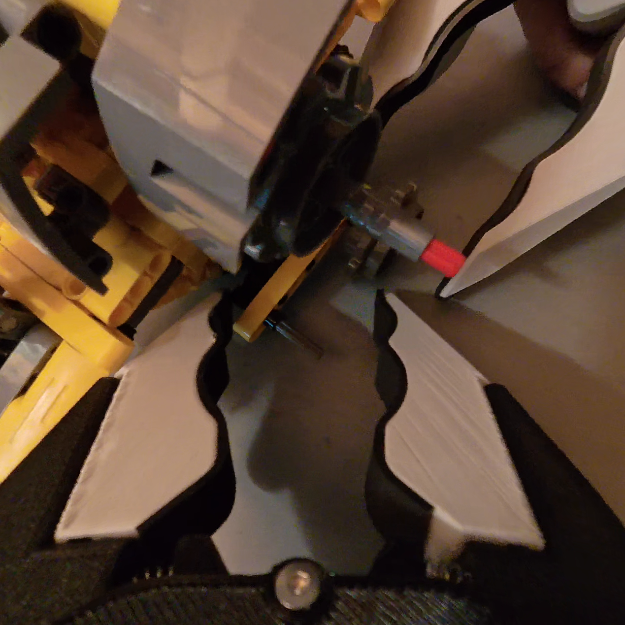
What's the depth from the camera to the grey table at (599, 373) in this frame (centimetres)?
15.4

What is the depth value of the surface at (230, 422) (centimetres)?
14.9

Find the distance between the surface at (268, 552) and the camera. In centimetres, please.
13.3

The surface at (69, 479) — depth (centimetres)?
6.7

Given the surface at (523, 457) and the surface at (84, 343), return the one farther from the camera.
surface at (84, 343)

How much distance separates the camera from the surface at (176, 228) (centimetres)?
8.6

